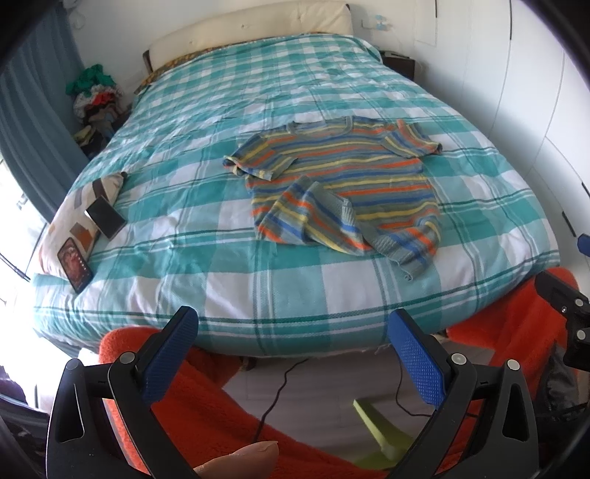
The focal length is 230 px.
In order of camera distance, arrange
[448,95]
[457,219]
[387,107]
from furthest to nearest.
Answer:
[448,95]
[387,107]
[457,219]

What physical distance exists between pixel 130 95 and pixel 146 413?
2477 millimetres

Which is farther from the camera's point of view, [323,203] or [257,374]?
[257,374]

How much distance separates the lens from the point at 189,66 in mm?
1097

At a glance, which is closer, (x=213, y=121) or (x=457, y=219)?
(x=457, y=219)

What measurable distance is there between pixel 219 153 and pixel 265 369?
28.64 inches

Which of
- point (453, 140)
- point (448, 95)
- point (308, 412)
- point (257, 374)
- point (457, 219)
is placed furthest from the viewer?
point (448, 95)

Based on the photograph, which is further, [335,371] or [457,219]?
[335,371]

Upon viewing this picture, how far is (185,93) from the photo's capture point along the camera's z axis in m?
1.041

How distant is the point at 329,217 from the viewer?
1.147 feet

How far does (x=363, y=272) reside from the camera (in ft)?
0.979

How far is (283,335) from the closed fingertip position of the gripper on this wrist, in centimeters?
17.2

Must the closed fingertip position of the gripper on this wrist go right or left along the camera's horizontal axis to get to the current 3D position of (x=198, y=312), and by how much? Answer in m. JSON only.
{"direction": "left", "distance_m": 0.131}

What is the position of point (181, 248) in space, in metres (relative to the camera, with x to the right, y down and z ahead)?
(-0.191, 0.007, 0.361)

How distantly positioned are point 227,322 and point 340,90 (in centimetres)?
82.8

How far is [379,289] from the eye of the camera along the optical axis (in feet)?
0.926

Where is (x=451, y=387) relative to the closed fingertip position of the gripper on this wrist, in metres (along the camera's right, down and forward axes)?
(0.051, 0.011, -0.082)

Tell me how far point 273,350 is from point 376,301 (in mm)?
152

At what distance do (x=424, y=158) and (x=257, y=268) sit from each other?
1.361ft

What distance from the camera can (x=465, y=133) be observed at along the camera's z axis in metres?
0.437

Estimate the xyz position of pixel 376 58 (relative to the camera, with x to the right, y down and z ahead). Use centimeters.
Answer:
(53.7, -119.1, 101.3)

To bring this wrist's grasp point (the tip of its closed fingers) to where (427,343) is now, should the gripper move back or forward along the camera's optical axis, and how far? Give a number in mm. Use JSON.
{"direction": "back", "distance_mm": 58}

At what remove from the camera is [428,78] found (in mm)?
1349

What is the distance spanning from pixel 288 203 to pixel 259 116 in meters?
0.412

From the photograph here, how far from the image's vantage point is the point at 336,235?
1.083ft

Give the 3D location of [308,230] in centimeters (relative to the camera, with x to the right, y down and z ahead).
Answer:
(2.4, -2.1, 34.1)

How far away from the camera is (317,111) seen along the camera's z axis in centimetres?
57.6
